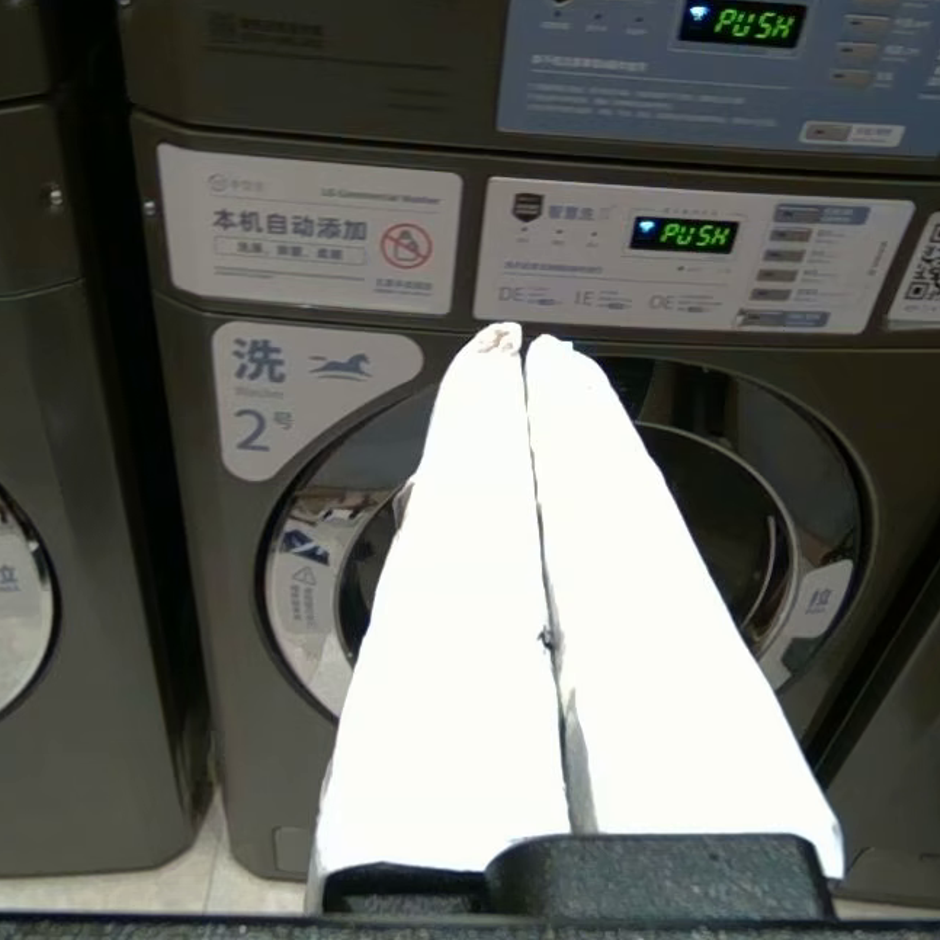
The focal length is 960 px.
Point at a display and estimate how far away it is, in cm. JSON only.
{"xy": [734, 22], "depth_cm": 51.9}
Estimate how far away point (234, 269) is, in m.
0.62
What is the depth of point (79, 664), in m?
0.91
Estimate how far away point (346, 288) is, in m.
0.63
